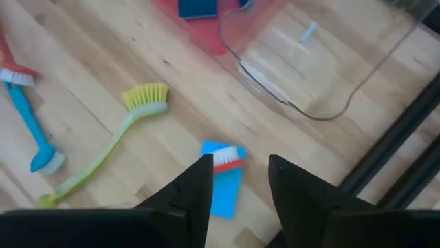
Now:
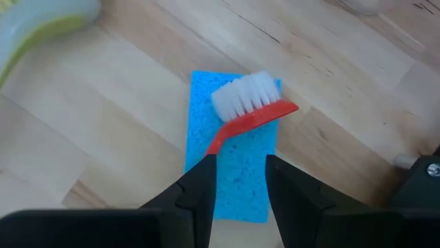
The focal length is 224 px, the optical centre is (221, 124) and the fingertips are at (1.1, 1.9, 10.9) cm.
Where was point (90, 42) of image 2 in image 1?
[161, 120]
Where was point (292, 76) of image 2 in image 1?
[255, 147]
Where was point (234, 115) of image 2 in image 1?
[218, 163]
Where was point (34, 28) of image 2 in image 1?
[140, 116]
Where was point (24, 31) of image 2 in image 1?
[134, 118]
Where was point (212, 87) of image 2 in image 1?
[214, 150]
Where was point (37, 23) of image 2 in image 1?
[142, 114]
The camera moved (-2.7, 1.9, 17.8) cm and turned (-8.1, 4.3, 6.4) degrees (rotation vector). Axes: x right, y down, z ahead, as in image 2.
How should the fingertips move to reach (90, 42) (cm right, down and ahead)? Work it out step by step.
In image 1: (161, 120)
Lens distortion: small
With the camera's turn undone = (161, 120) rotated by (8.1, -4.3, -6.4) degrees = (140, 96)
Parallax in y = 96 - 42 = 54 px
Pixels from centre = 96 - 124 = -28 px
Depth = (focal length · move down - pixels from centre · move ahead) / parallax = (224 · 1.9 - (-28) · 17.8) / 54 = (425.6 - (-498.4)) / 54 = 924 / 54 = 17.1 cm
Right of the camera ≈ -10.2 cm
Down from the camera ≈ -6.4 cm
From the fingertips = (right, down, depth) - fingertips = (-10.2, -6.4, 17.1) - (1.1, 1.9, 10.9) = (-11.3, -8.3, 6.2) cm
Between the fingers? no
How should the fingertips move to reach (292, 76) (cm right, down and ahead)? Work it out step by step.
In image 1: (255, 147)
Lens distortion: small
With the camera's turn undone = (255, 147) rotated by (8.1, -4.3, -6.4) degrees = (238, 112)
Parallax in x = 238 - 292 = -54 px
Pixels from centre = 238 - 221 = 17 px
Depth = (focal length · move right - pixels from centre · move ahead) / parallax = (224 · (-2.7) - 17 · 17.8) / (-54) = (-604.8 - 302.6) / (-54) = -907.4 / (-54) = 16.8 cm
Right of the camera = (x - centre x) · depth / focal length = (292 - 221) · 16.8 / 224 = 5.3 cm
Down from the camera = (y - centre y) · depth / focal length = (76 - 124) · 16.8 / 224 = -3.6 cm
From the fingertips = (right, down, depth) - fingertips = (5.3, -3.6, 16.8) - (1.1, 1.9, 10.9) = (4.2, -5.5, 5.9) cm
Between the fingers? no
